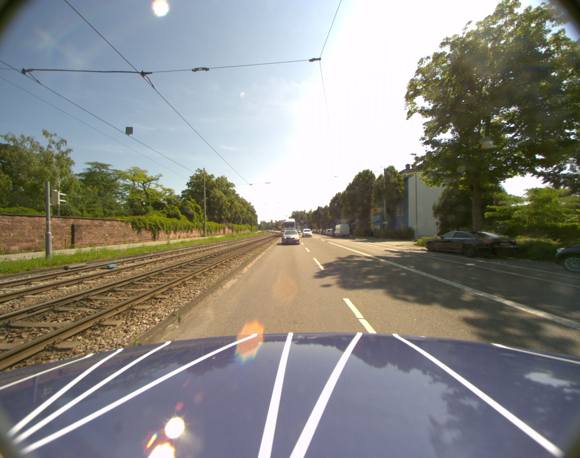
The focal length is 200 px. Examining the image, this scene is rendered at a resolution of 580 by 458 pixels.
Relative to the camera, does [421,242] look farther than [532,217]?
Yes

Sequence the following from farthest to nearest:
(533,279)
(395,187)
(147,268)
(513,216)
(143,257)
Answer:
(395,187)
(513,216)
(143,257)
(147,268)
(533,279)

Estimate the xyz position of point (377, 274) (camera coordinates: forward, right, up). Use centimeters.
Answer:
(702, 297, -150)

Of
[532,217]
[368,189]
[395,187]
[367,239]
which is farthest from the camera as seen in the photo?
[368,189]

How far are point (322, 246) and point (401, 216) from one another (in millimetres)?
21851

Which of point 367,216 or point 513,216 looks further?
point 367,216

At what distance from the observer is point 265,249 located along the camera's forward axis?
16060 mm

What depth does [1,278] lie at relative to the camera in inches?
245

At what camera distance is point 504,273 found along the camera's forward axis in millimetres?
7486

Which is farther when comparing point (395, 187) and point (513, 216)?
point (395, 187)

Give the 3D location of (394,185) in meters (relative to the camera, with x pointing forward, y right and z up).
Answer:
(29.75, 15.07, 6.64)

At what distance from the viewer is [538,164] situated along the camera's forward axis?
1247 cm

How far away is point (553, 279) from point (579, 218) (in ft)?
50.2

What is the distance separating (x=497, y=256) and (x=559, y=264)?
431 cm

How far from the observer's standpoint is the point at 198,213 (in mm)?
32215

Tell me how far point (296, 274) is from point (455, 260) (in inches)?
359

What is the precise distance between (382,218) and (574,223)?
1795cm

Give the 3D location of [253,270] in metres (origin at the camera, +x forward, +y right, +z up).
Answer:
(8.38, -1.55, -1.61)

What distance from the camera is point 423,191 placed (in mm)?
30868

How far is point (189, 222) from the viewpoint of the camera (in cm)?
2925

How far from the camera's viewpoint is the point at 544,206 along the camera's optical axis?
13.9 metres

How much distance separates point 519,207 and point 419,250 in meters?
7.47

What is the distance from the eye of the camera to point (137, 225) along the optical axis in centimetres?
1879
